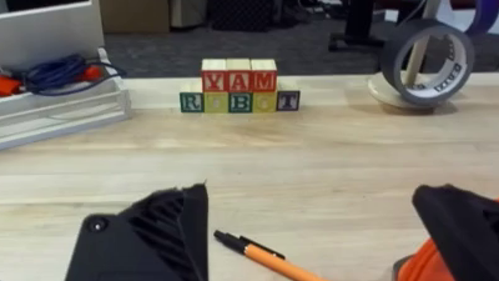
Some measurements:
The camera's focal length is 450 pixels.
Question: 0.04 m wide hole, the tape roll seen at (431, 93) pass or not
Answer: Nope

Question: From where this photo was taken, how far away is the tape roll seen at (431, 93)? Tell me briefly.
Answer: Measured from the camera, the tape roll seen at (431, 93) is 0.558 m away.

